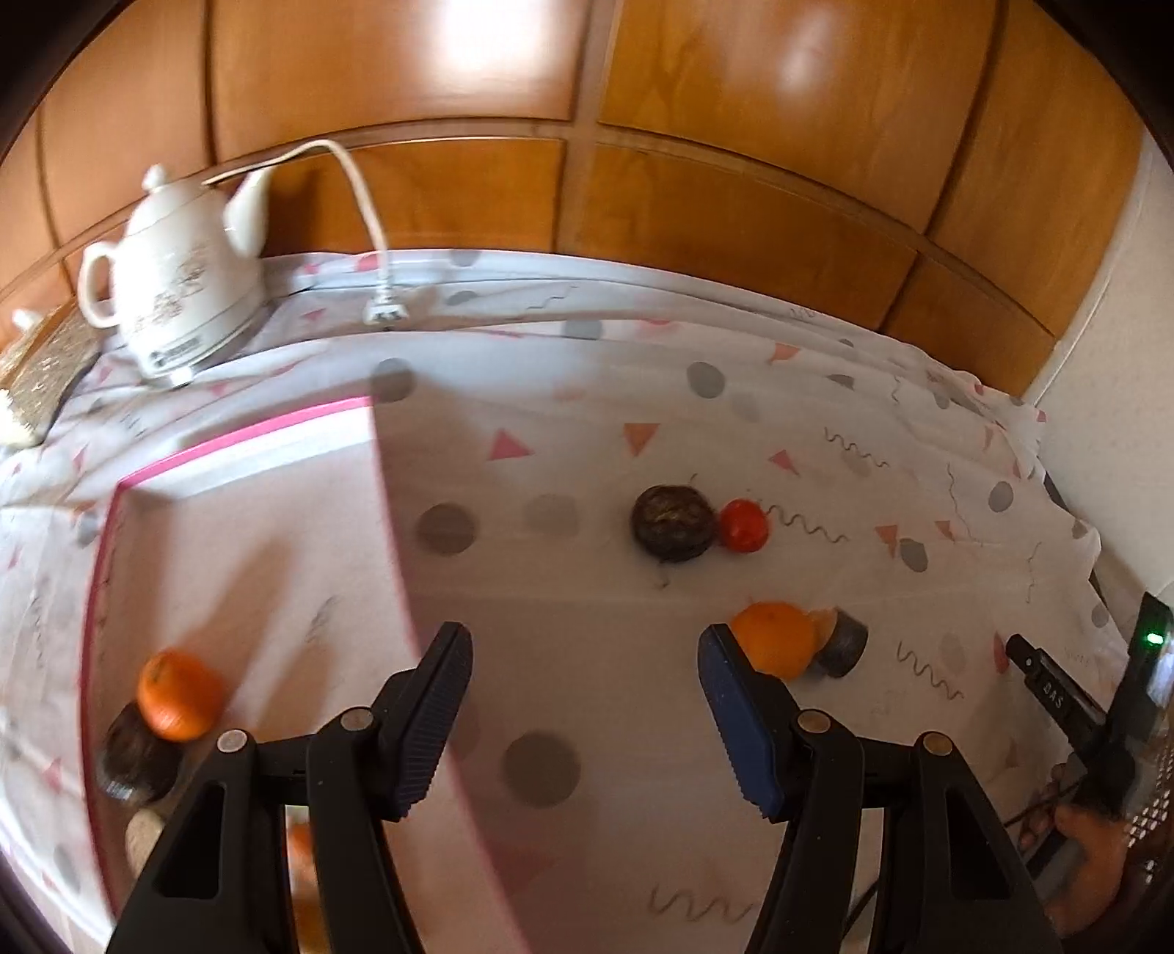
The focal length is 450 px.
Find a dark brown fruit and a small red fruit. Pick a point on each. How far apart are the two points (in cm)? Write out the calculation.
Dark brown fruit: pixel (672, 523), depth ≈ 21.6 cm
Small red fruit: pixel (743, 525), depth ≈ 22.6 cm
Offset across the image ≈ 4.1 cm
Depth offset = 22.6 - 21.6 = 1.0 cm
Distance = sqrt(offset across the image^2 + depth offset^2) = sqrt(4.1^2 + 1.0^2) = 4.2 cm
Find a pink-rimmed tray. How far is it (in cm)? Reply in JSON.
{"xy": [324, 520], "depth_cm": 20.2}
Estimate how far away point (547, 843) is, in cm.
13.6
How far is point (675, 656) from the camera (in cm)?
19.5
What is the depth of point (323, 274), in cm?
33.8
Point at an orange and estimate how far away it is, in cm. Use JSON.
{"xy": [776, 648], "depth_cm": 17.3}
